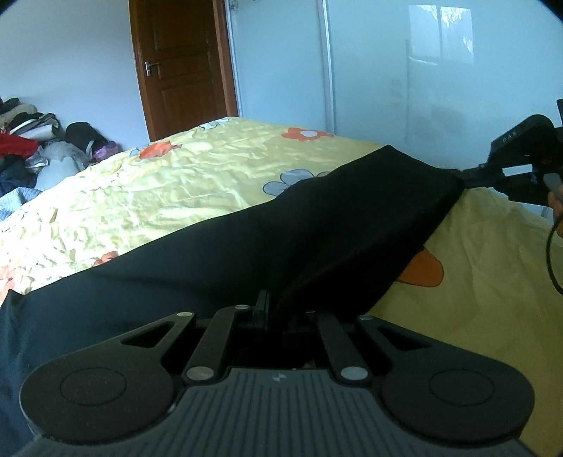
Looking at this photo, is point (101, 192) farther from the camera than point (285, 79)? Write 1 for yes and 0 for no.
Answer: 0
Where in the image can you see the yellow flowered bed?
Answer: (158, 190)
